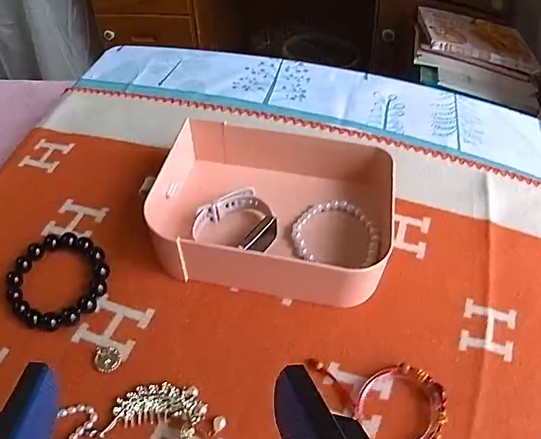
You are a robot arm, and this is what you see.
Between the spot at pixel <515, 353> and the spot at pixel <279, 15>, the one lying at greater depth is the spot at pixel <279, 15>.
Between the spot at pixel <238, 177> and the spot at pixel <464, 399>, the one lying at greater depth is the spot at pixel <238, 177>.
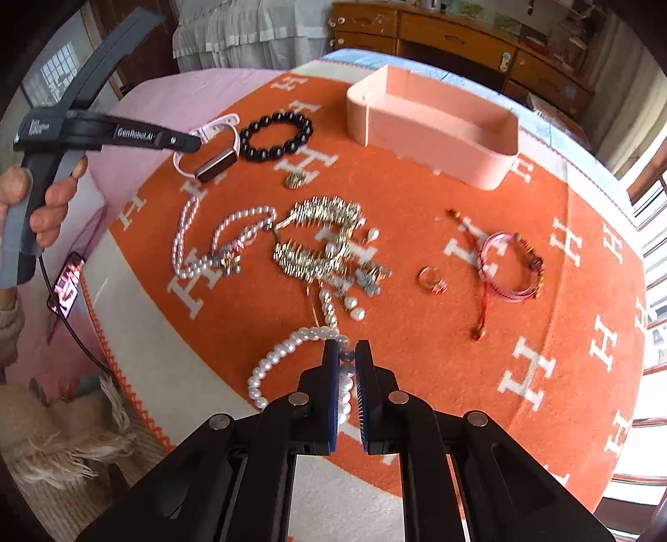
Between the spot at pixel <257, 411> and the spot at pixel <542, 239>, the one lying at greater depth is the spot at pixel <542, 239>.
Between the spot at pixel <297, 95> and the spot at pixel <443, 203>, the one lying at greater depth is the spot at pixel <297, 95>.
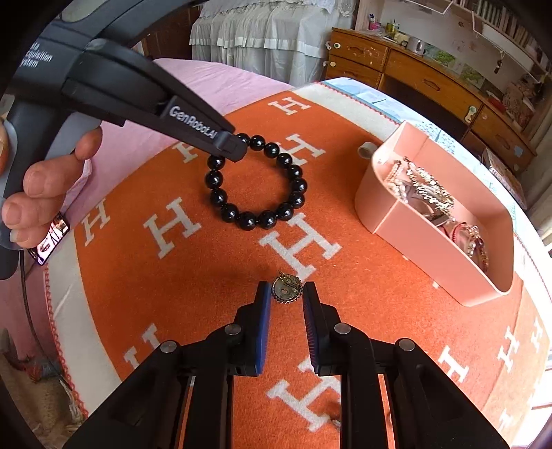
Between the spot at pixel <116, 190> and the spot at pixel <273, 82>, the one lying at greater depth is the spot at pixel <273, 82>.
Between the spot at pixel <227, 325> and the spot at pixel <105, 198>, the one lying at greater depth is the spot at pixel <105, 198>.
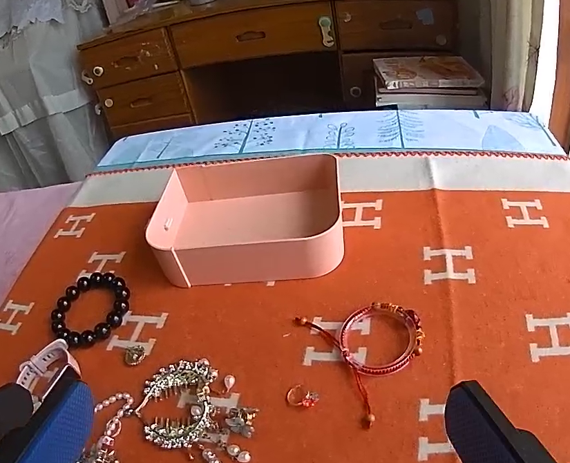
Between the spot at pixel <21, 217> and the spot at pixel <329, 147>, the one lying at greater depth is the spot at pixel <21, 217>.
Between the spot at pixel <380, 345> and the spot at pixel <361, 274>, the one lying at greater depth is the spot at pixel <361, 274>.
